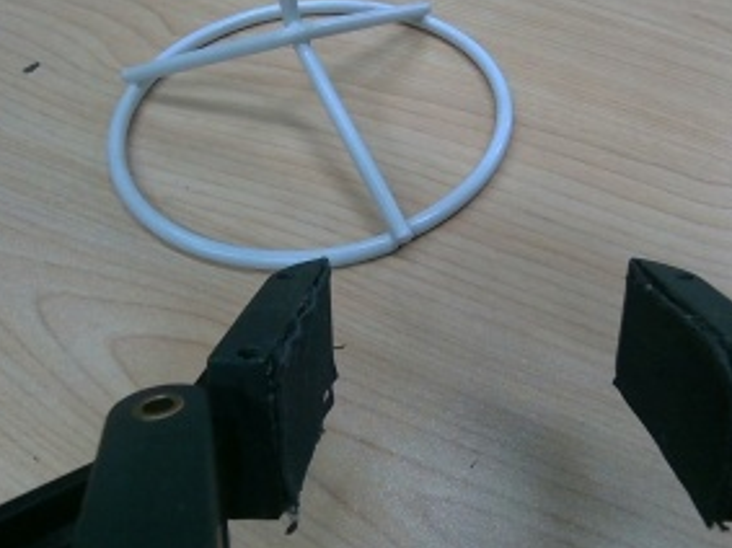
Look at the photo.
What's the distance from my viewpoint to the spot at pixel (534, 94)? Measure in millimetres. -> 196 mm
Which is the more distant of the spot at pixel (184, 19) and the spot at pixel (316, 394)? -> The spot at pixel (184, 19)
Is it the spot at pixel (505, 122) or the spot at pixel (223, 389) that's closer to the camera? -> The spot at pixel (223, 389)
